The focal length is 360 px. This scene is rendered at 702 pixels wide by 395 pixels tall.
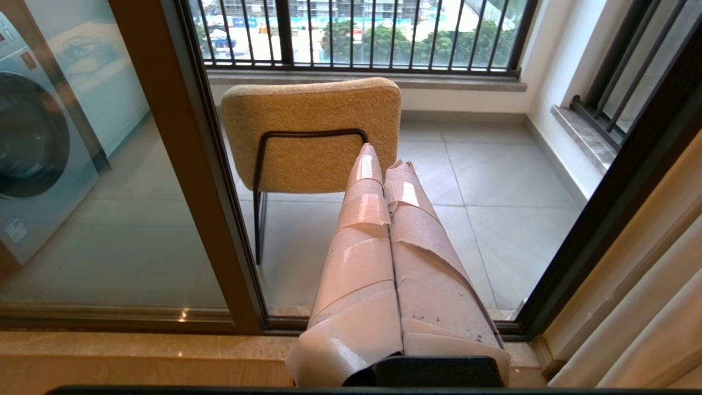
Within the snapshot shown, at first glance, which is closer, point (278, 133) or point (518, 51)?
point (278, 133)

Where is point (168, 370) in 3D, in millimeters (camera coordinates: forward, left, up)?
(1068, 566, -500)

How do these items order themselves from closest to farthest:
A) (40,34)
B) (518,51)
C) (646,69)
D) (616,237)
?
(40,34)
(616,237)
(646,69)
(518,51)

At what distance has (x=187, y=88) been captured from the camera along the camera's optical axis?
598 mm

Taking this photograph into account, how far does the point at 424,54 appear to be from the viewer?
7.077 feet

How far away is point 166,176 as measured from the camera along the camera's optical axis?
2.416 ft

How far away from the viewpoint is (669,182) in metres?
0.667

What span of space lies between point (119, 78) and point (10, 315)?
3.429ft

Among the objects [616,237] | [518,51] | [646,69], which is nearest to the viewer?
[616,237]

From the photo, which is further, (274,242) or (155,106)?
(274,242)

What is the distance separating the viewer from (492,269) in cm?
148.2

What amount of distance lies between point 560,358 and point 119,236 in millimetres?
1263

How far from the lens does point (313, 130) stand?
3.400 feet

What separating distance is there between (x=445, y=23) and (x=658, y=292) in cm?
180.8

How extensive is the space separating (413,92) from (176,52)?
5.843 feet

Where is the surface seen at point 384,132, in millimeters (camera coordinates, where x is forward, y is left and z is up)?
(1088, -91, 225)

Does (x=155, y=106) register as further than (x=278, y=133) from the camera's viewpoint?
No

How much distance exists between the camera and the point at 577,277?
3.032ft

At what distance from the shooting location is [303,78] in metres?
2.108

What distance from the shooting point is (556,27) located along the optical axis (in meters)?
1.913

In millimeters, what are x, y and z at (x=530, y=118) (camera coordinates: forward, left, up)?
(2226, -1111, 555)

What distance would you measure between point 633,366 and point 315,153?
94.0cm

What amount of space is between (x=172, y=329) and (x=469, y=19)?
2114 millimetres
